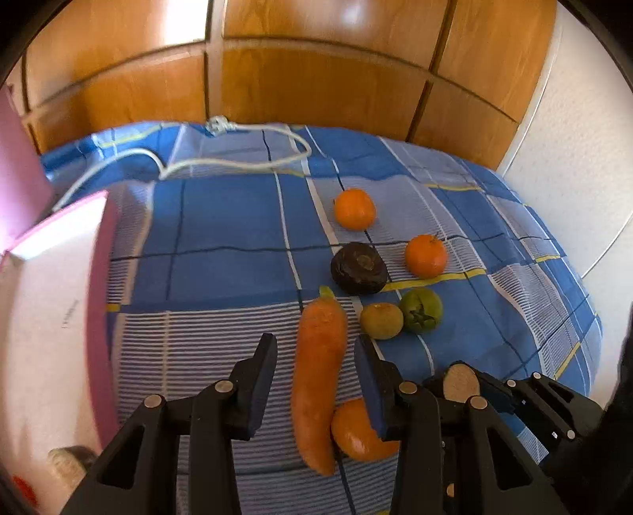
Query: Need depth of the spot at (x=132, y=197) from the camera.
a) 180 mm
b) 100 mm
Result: a
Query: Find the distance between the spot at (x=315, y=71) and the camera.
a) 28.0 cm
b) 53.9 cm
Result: a
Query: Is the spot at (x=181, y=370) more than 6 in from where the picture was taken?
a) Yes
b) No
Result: b
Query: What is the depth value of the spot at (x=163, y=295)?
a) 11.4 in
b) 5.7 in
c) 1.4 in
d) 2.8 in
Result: b
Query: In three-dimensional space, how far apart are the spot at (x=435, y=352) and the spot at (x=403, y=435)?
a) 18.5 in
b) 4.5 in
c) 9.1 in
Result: b
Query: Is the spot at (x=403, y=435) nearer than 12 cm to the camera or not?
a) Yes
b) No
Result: a
